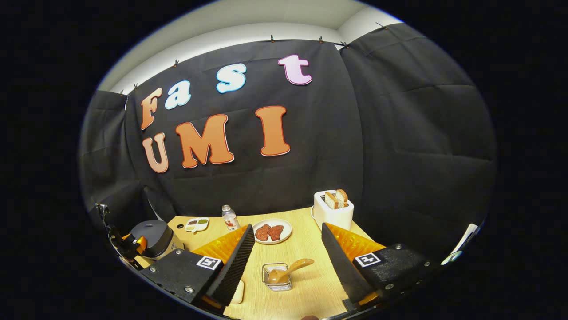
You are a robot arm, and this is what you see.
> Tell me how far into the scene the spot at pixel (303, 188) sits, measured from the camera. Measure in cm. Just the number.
85.4
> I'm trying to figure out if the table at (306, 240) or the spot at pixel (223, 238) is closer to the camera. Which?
spot at pixel (223, 238)
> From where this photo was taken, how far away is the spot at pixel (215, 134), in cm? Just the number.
73.5
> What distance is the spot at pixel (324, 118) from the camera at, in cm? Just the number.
78.5
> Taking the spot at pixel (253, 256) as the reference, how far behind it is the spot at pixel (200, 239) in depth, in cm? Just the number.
11.0
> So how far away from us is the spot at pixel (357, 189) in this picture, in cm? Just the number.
88.1
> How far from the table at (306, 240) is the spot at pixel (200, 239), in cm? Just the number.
54.4
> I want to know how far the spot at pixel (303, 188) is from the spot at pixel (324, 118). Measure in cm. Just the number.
49.4
